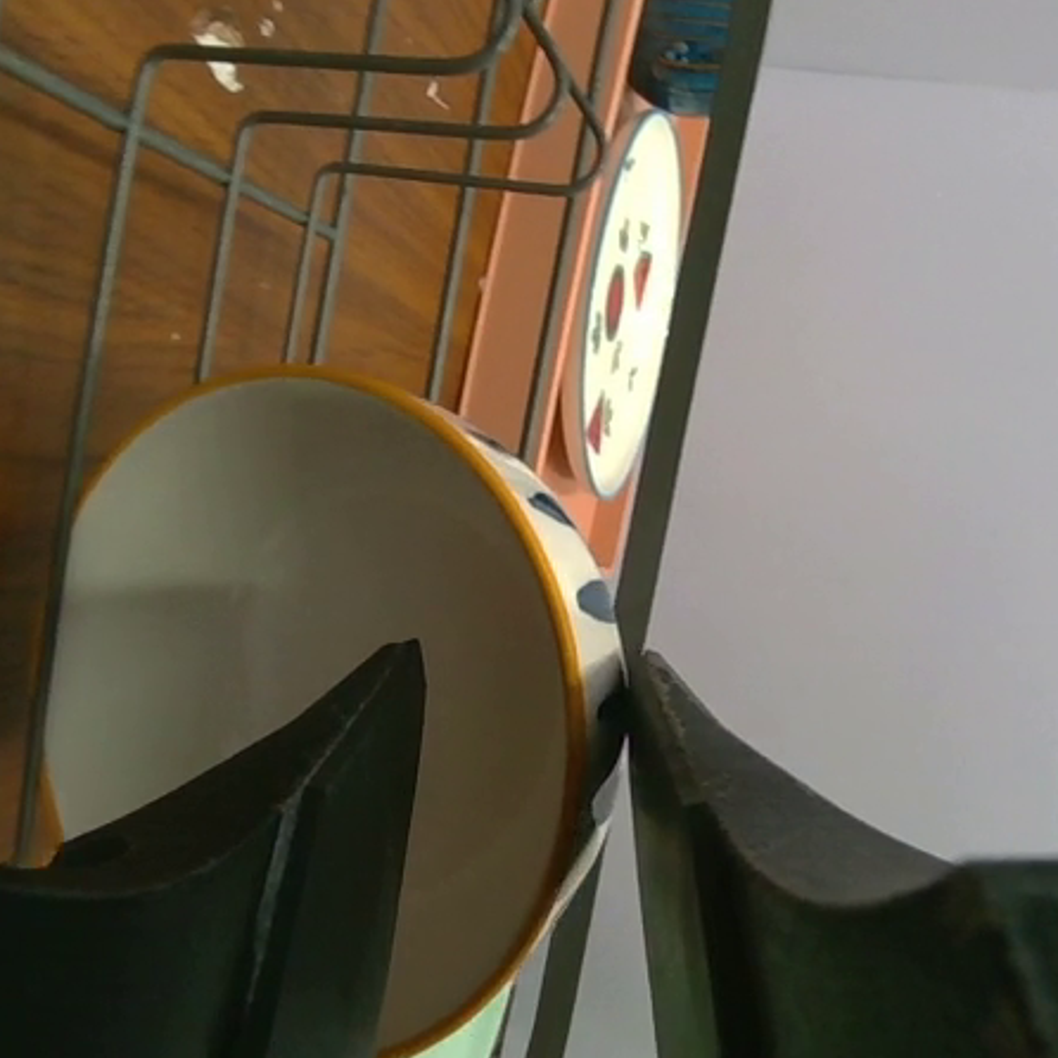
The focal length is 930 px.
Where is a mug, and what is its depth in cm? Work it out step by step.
Location: (297, 520)
Edge pixels: (86, 496), (591, 863)
Apparent size = sqrt((591 - 86)**2 + (863 - 496)**2) = 624 px
Actual size ~ 11.0 cm
Distance = focal length * actual size / apparent size = 930 * 11.0 / 624 = 16.4 cm
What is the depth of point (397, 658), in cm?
13.6
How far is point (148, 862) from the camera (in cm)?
6.8
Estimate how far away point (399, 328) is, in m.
0.33
